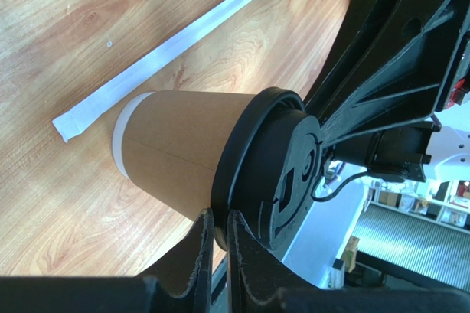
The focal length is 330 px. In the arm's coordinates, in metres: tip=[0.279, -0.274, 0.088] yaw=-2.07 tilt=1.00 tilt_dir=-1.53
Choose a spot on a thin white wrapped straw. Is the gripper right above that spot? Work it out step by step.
Thin white wrapped straw: at (151, 63)
Going straight down, the gripper lands at: (177, 200)
Offset right in the image ~ 0.041 m (measured in the arm's xy plane; from this camera angle, the point appears left of the landing spot)
Offset up in the image ~ 0.058 m
Image right, in the arm's axes = (cos(yaw), sin(yaw)) = (cos(-2.07), sin(-2.07)) = (-0.479, -0.878)
Image up, in the arm's axes = (-sin(yaw), cos(yaw)) = (0.878, -0.479)
Move = offset right * image right + offset up * image up = 0.041 * (-0.479, -0.878) + 0.058 * (0.878, -0.479) = (0.031, -0.064) m
Target = tip + move = (0.279, -0.274) + (0.031, -0.064) = (0.310, -0.338) m
Length of the move = sqrt(0.031**2 + (-0.064)**2) = 0.071 m
Lined up (within 0.02 m)? 0.071 >= 0.02, so no
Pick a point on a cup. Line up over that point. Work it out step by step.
Cup: at (179, 151)
Going straight down, the gripper lands at: (177, 200)
Offset right in the image ~ 0.005 m
Offset up in the image ~ 0.023 m
Image right, in the arm's axes = (cos(yaw), sin(yaw)) = (cos(-2.07), sin(-2.07)) = (-0.479, -0.878)
Image up, in the arm's axes = (-sin(yaw), cos(yaw)) = (0.878, -0.479)
Move = offset right * image right + offset up * image up = 0.005 * (-0.479, -0.878) + 0.023 * (0.878, -0.479) = (0.018, -0.015) m
Target = tip + move = (0.279, -0.274) + (0.018, -0.015) = (0.297, -0.289) m
Length of the move = sqrt(0.018**2 + (-0.015)**2) = 0.023 m
Already lined up (within 0.02 m)? 0.023 >= 0.02, so no
